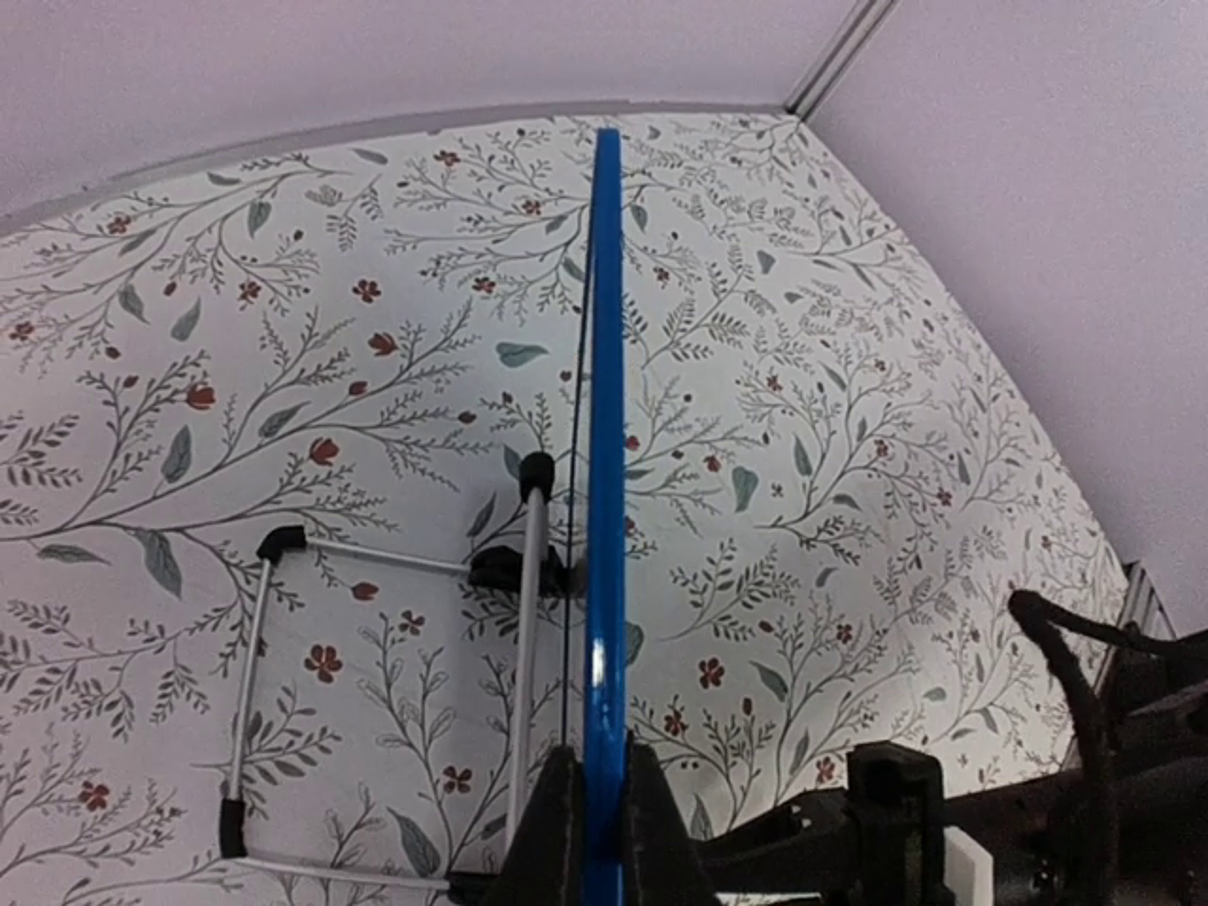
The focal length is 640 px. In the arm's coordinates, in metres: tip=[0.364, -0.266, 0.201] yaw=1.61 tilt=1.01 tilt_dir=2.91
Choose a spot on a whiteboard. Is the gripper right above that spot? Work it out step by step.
Whiteboard: pixel (604, 435)
Where the gripper would land: (424, 764)
Offset right in the picture ≈ -0.007 m (measured parallel to the ground, though from here the point appears right of the landing spot)
Offset up in the picture ≈ 0.049 m
Picture right, in the arm's axes = (cos(yaw), sin(yaw)) = (cos(1.61), sin(1.61)) = (-0.039, 0.999)
Picture up, in the arm's axes = (-sin(yaw), cos(yaw)) = (-0.999, -0.039)
Move = offset right × picture right + offset up × picture up = -0.007 × (-0.039, 0.999) + 0.049 × (-0.999, -0.039) = (-0.049, -0.009) m
New position = tip + move = (0.364, -0.266) + (-0.049, -0.009) = (0.315, -0.275) m
Distance to move = √((-0.049)² + (-0.009)²) = 0.050 m
Lined up (within 0.02 m)? 0.050 ≥ 0.02, so no
